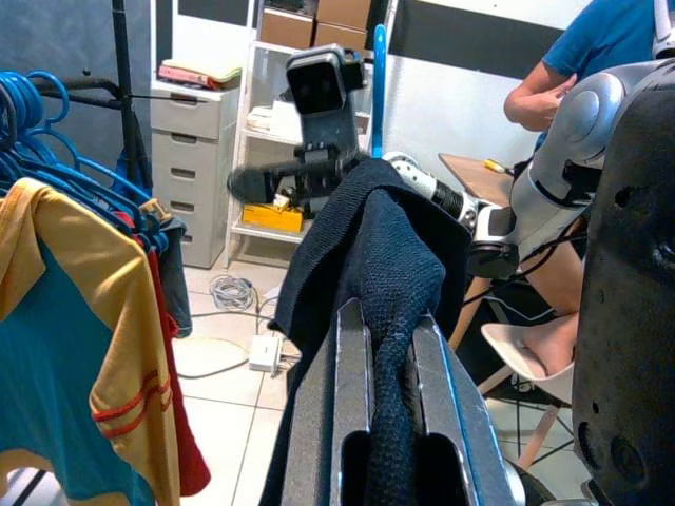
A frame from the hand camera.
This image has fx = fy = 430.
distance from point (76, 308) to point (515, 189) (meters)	0.480
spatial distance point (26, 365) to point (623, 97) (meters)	0.644
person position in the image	(592, 63)
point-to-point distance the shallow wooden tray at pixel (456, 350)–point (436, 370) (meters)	shallow wooden tray not found
